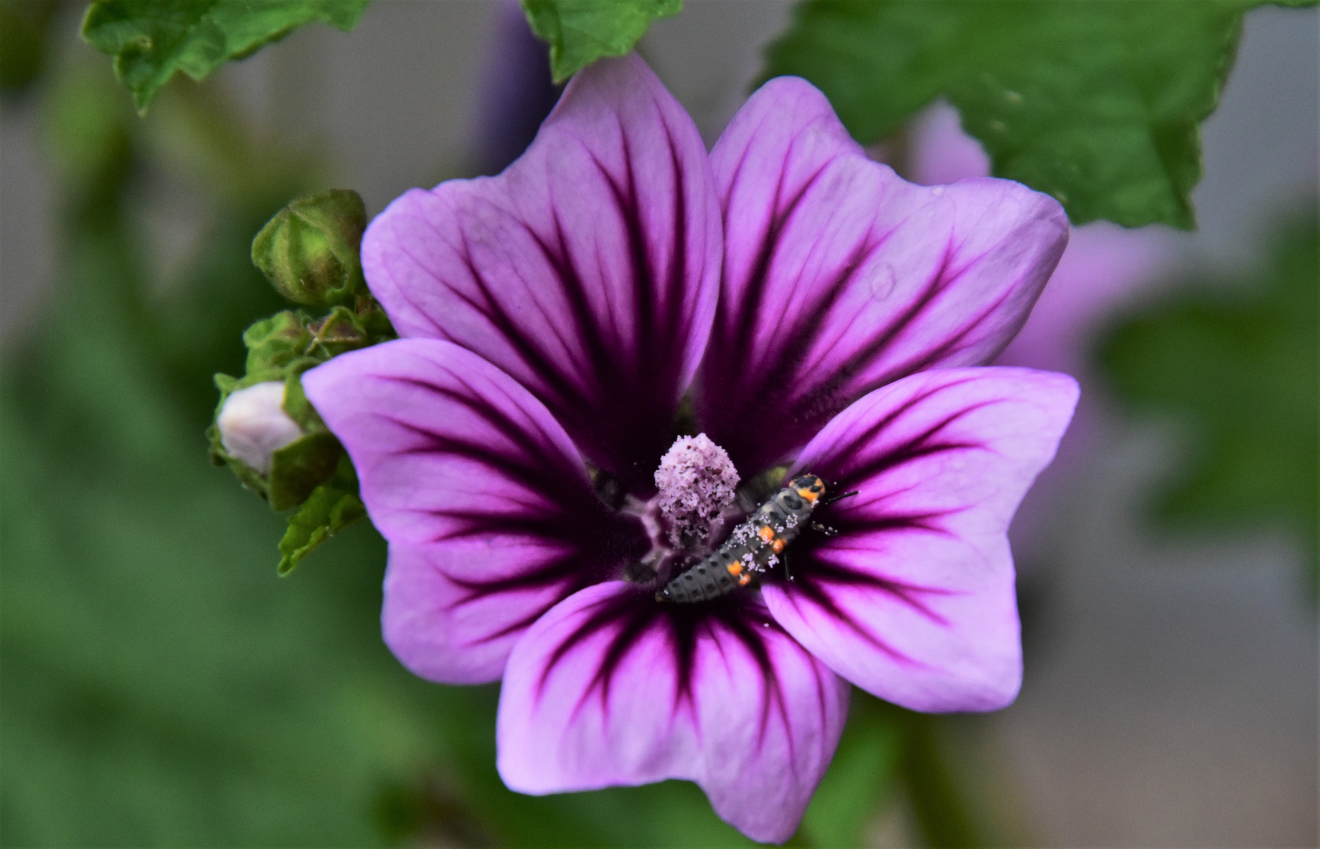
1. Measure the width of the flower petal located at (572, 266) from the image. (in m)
It measures about 0.020 m.
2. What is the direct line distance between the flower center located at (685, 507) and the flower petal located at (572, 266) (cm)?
1.8 cm or so.
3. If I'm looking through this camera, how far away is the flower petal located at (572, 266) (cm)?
The flower petal located at (572, 266) sits about 11.3 cm away.
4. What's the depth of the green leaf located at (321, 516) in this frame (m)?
It's roughly 0.111 m from the lens.
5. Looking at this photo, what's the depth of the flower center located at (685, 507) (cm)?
Maybe 12.3 cm.
